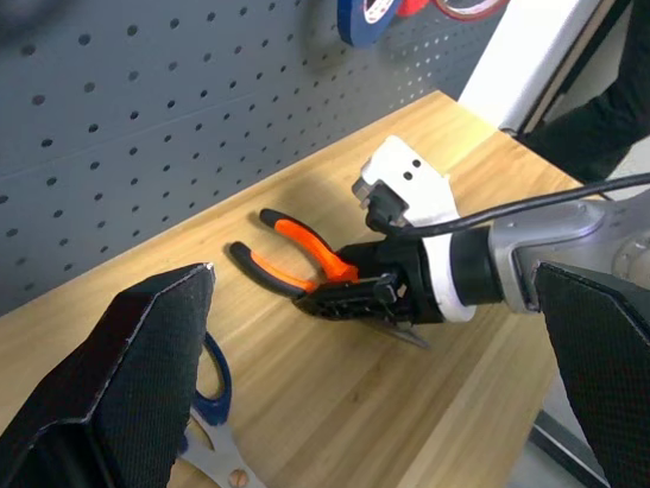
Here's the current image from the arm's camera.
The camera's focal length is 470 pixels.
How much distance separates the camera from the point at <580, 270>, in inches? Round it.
4in, roughly.
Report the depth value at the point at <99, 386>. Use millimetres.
About 62mm from the camera.
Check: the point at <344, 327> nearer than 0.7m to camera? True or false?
true
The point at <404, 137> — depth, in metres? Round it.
Close to 0.52m.
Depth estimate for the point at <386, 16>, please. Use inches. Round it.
Looks like 12in.
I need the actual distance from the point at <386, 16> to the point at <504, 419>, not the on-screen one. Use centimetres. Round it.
About 29cm, straight-line.
